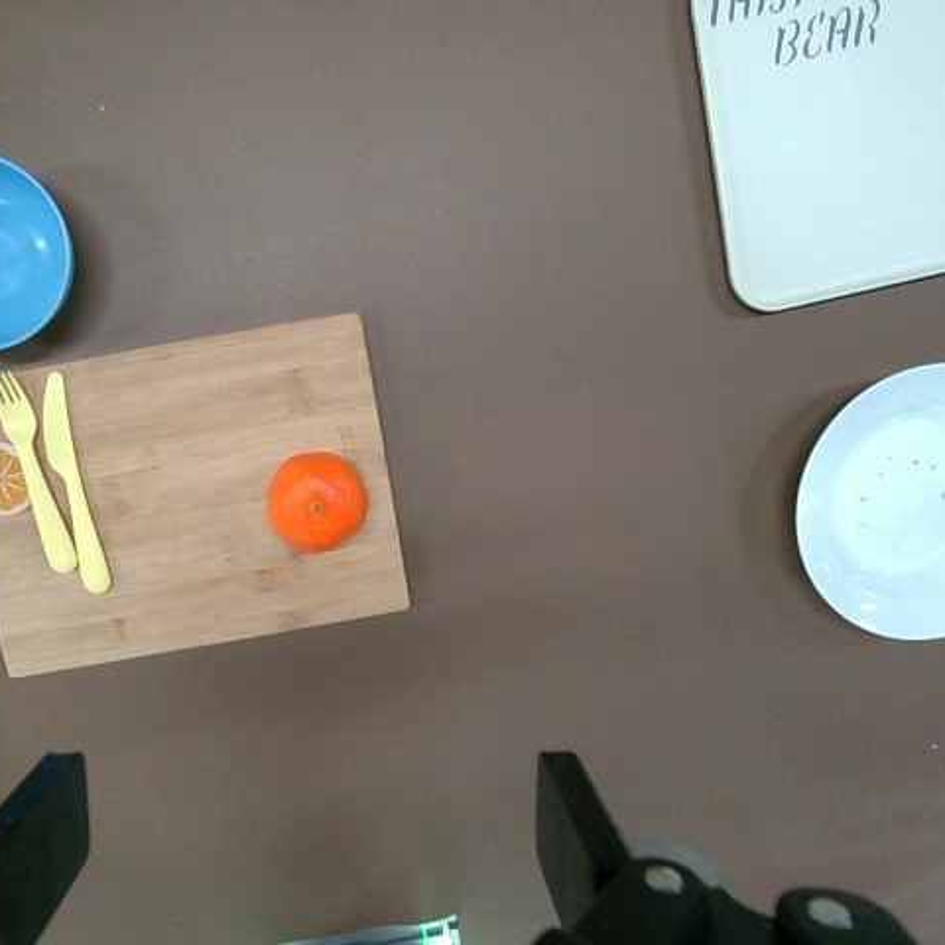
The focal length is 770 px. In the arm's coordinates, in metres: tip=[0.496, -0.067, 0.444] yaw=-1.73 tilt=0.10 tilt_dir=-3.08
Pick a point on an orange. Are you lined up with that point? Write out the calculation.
Orange: pixel (319, 501)
Where the gripper would land: (336, 465)
Offset right in the image ≈ -0.012 m
Offset up in the image ≈ -0.022 m
Image right, in the arm's axes = (cos(yaw), sin(yaw)) = (cos(-1.73), sin(-1.73)) = (-0.159, -0.987)
Image up, in the arm's axes = (-sin(yaw), cos(yaw)) = (0.987, -0.159)
Move = offset right · image right + offset up · image up = -0.012 · (-0.159, -0.987) + (-0.022) · (0.987, -0.159) = (-0.020, 0.015) m
Goal = tip + move = (0.496, -0.067) + (-0.020, 0.015) = (0.476, -0.052) m
Length of the move = √((-0.020)² + 0.015²) = 0.025 m
Lined up (within 0.02 m)? 0.025 ≥ 0.02, so no
